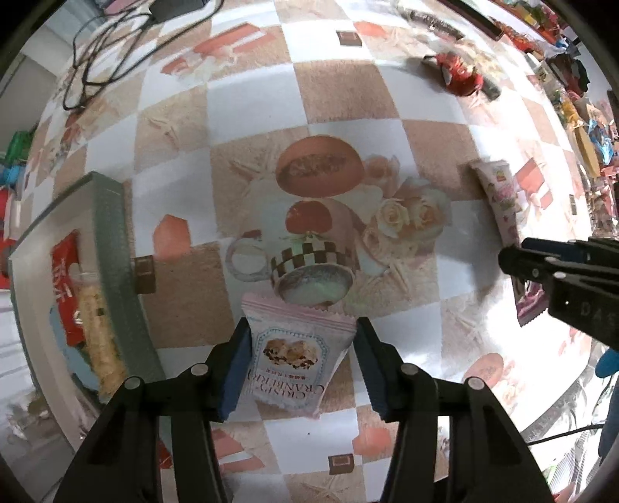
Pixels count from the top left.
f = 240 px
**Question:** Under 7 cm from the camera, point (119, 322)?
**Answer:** Nope.

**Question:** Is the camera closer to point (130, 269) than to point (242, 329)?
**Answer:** Nope.

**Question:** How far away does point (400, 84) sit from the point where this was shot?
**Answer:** 13.4 cm.

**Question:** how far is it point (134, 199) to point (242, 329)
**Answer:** 12.5 cm.

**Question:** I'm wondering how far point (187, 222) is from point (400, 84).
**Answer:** 18.5 cm.

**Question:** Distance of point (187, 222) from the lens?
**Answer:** 13.6 cm.

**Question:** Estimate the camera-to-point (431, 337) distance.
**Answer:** 13.8 cm.

